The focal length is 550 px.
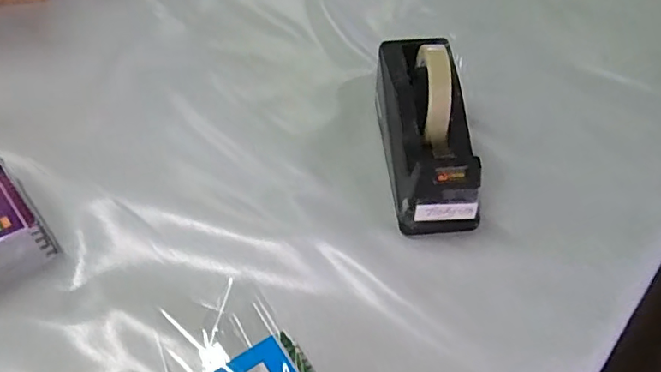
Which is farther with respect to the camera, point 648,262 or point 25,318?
point 648,262

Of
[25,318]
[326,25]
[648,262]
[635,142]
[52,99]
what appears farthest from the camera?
[326,25]

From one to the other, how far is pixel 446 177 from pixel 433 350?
147 millimetres

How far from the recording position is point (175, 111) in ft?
2.187

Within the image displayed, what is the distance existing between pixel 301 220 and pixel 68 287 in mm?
224

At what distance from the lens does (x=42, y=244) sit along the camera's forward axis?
512mm

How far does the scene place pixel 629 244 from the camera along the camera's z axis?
0.518 meters

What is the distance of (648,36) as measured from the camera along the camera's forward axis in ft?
2.839

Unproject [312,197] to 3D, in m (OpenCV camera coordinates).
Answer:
(-0.019, 0.012, 0.568)

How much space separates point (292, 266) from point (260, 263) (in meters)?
0.030

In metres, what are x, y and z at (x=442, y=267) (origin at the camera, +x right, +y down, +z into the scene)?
(0.106, 0.077, 0.519)

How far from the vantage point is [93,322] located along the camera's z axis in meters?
0.469

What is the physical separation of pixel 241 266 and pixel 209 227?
7.2cm

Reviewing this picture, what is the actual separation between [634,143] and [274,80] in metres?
0.429

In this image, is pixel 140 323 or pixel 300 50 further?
pixel 300 50

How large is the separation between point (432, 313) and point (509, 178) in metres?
0.188

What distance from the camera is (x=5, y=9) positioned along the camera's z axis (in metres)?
0.839

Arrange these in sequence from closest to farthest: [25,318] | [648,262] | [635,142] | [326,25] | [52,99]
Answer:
1. [25,318]
2. [648,262]
3. [635,142]
4. [52,99]
5. [326,25]

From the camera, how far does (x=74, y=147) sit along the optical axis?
2.058 ft

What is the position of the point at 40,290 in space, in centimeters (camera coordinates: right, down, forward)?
(-26.2, 9.4, 49.4)

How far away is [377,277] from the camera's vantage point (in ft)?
1.642

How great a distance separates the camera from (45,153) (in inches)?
24.32
